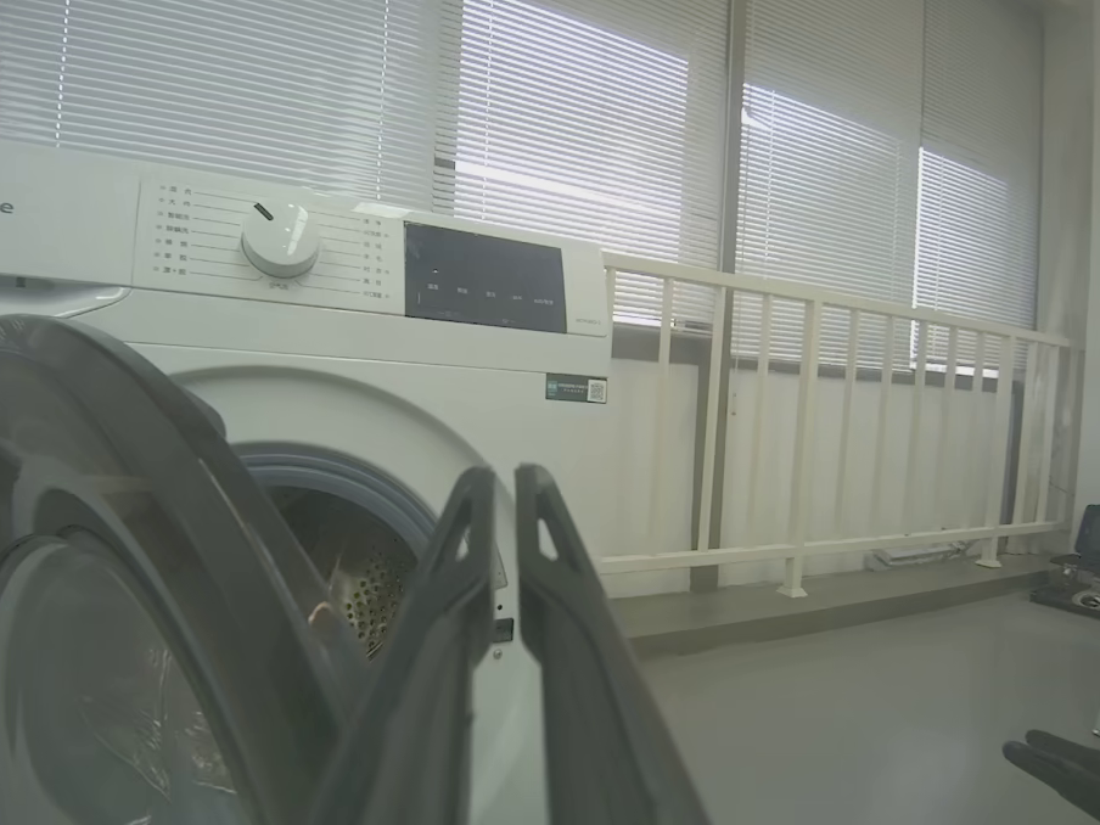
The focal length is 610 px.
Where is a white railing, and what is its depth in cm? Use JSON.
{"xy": [832, 492], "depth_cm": 164.9}
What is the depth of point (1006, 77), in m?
2.167
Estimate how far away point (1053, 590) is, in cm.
172.0
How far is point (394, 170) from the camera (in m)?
1.405
